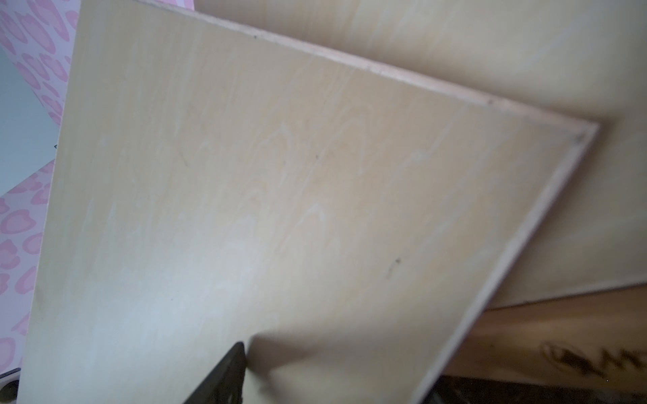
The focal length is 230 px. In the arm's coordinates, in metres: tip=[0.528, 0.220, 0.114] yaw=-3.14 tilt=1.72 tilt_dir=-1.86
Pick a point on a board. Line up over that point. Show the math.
Board: pixel (300, 199)
Spot straight below the gripper: (332, 333)
Error right in the image ≈ 0.041 m (as if seen from straight overhead; perspective puts the point's pixel left of the landing spot)
Error up in the image ≈ -0.006 m (as if seen from straight overhead; perspective puts the point's pixel above the landing spot)
Image right, in the arm's axes = (cos(yaw), sin(yaw)) = (cos(-3.14), sin(-3.14)) = (-1.000, -0.002)
Image up, in the arm's axes = (-sin(yaw), cos(yaw)) = (0.002, -1.000)
Move = error right × image right + error up × image up = 0.041 × (-1.000, -0.002) + (-0.006) × (0.002, -1.000) = (-0.041, 0.006) m
New position = tip + move = (0.528, 0.220) + (-0.041, 0.006) = (0.487, 0.226) m
Distance to move = √((-0.041)² + 0.006²) = 0.041 m
Lined up before moving (within 0.02 m)? 0.041 ≥ 0.02, so no
